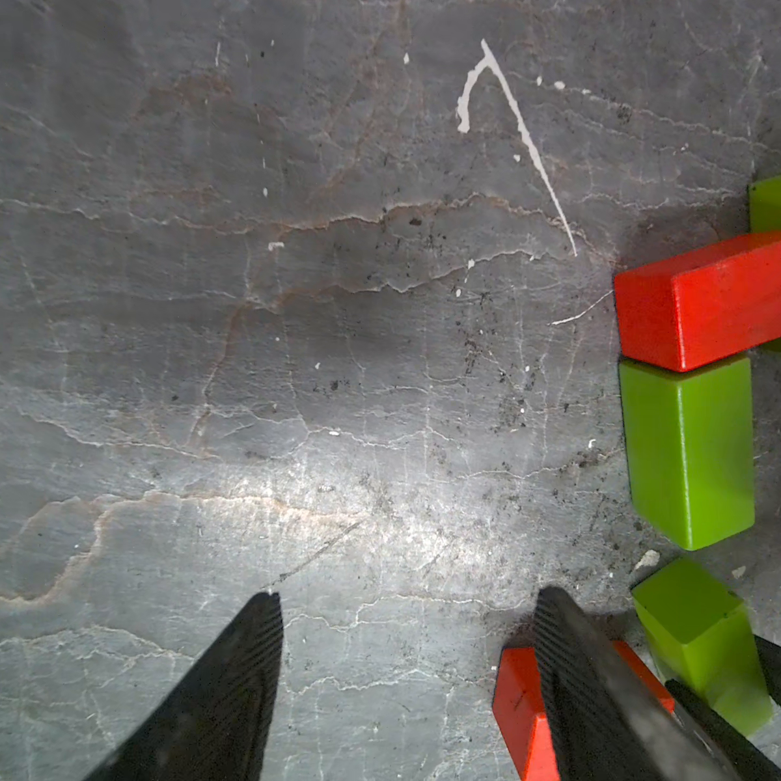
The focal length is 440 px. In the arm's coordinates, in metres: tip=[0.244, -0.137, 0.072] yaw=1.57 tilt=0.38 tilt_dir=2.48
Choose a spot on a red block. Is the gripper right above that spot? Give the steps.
Red block: at (724, 298)
Going straight down, the gripper lands at: (366, 497)
Error right in the image ≈ 0.107 m
Error up in the image ≈ 0.064 m
Image right, in the arm's axes = (cos(yaw), sin(yaw)) = (cos(1.57), sin(1.57)) = (0.001, 1.000)
Image up, in the arm's axes = (-sin(yaw), cos(yaw)) = (-1.000, 0.001)
Move = error right · image right + error up · image up = 0.107 · (0.001, 1.000) + 0.064 · (-1.000, 0.001) = (-0.064, 0.107) m
Target = tip + move = (0.244, -0.137) + (-0.064, 0.107) = (0.180, -0.030) m
Length of the move = √((-0.064)² + 0.107²) = 0.125 m
Lined up (within 0.02 m)? 0.125 ≥ 0.02, so no
